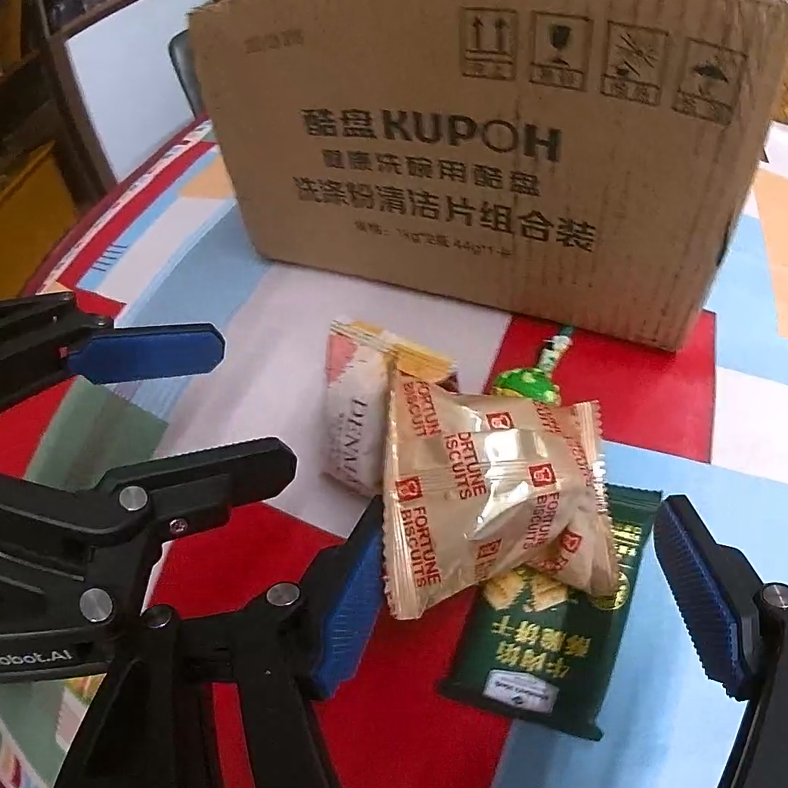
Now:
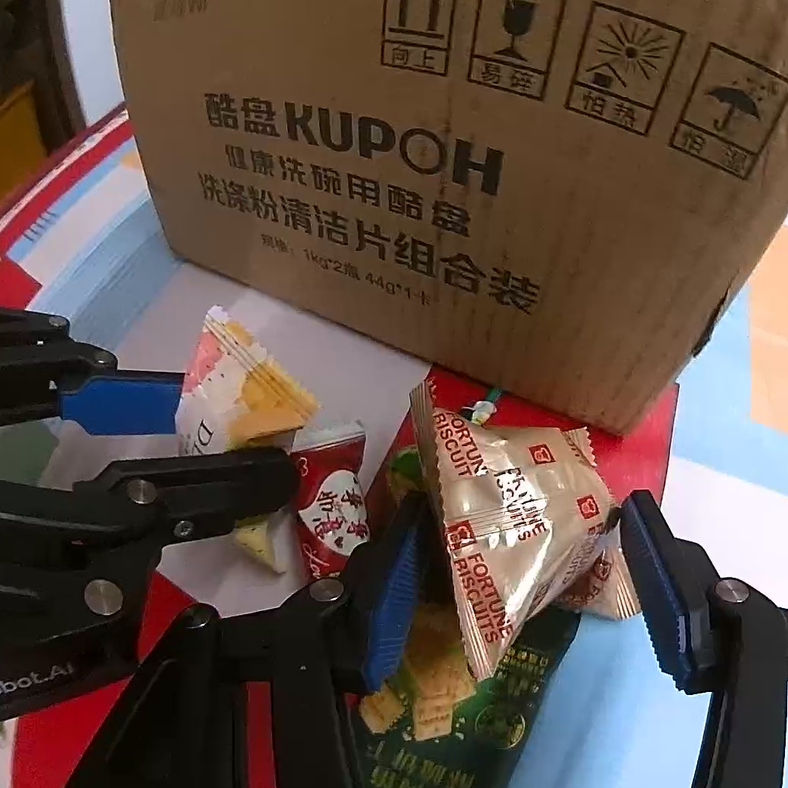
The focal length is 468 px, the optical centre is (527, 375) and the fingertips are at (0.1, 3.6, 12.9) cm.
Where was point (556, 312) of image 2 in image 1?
[610, 248]
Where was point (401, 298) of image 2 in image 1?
[485, 256]
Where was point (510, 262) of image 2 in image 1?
[572, 212]
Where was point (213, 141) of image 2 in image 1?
[311, 147]
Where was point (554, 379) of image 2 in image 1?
[615, 306]
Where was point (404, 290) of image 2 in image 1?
[487, 249]
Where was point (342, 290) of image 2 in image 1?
[433, 259]
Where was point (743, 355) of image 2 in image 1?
[767, 286]
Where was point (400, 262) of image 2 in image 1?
[484, 226]
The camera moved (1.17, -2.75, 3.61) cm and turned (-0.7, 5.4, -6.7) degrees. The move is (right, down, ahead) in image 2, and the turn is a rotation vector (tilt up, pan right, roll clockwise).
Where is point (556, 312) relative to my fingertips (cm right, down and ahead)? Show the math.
Same point in image 1: (610, 248)
Lens distortion: too large to triangulate
Estimated depth ≈ 12.4 cm
Right of the camera = (x - centre x) × depth / focal length = (556 - 527) × 12.4 / 468 = 0.8 cm
Down from the camera = (y - centre y) × depth / focal length = (312 - 375) × 12.4 / 468 = -1.7 cm
From the fingertips = (right, down, depth) - fingertips = (0.8, -1.7, 12.4) - (0.1, 3.6, 12.9) = (0.7, -5.3, -0.5) cm
Between the fingers? no
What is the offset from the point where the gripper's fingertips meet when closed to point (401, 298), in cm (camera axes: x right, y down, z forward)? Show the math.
Same point in image 1: (485, 256)
Lens distortion: small
Corrected for the turn = (485, 256) rotated by (0.7, -5.4, 6.7) degrees = (455, 242)
Shift in y = 242 - 298 = -56 px
Pixels from centre = 242 - 375 = -133 px
Depth = (focal length × move down - pixels from centre × move ahead) / shift = (468 × (-2.75) - (-133) × 3.61) / (-56) = (-1287 - (-480.13)) / (-56) = -806.87 / (-56) = 14.4 cm
Right of the camera = (x - centre x) × depth / focal length = (401 - 527) × 14.4 / 468 = -3.9 cm
Down from the camera = (y - centre y) × depth / focal length = (298 - 375) × 14.4 / 468 = -2.4 cm
From the fingertips = (right, down, depth) - fingertips = (-3.9, -2.4, 14.4) - (0.1, 3.6, 12.9) = (-4.0, -6.0, 1.5) cm
Between the fingers? no
